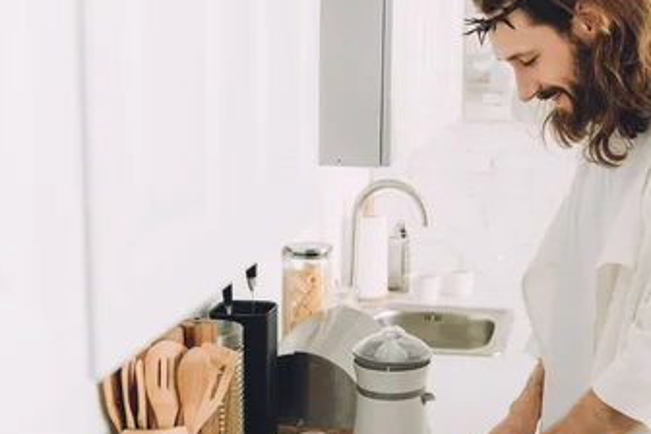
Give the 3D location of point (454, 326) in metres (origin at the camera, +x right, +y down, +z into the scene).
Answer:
(0.34, 0.29, 2.83)

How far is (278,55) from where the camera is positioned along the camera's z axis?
3.18 feet

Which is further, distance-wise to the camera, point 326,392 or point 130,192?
point 326,392

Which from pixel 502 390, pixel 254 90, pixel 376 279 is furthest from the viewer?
pixel 376 279

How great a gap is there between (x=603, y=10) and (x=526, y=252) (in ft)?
6.05

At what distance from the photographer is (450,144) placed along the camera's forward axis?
3247 millimetres

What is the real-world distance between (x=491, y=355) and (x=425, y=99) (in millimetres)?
672

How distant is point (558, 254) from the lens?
165 centimetres

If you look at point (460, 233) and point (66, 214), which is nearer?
point (66, 214)

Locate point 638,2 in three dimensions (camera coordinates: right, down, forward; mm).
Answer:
(431, -295, 1458)

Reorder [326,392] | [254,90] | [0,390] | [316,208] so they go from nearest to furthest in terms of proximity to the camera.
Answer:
[0,390]
[254,90]
[316,208]
[326,392]

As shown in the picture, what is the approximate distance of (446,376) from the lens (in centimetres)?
232

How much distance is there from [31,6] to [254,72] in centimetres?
34

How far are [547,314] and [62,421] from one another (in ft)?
2.68

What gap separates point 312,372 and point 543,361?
0.40 meters

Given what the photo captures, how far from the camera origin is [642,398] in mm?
1347

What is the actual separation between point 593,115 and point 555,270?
0.91 ft

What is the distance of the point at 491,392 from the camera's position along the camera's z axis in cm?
221

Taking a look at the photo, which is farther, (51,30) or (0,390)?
(0,390)

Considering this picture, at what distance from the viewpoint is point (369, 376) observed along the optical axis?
1600 millimetres

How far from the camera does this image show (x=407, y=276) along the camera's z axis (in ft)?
9.89

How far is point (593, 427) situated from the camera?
1.39 meters

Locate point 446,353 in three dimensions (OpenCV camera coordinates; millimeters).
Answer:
(285, 321, 2513)
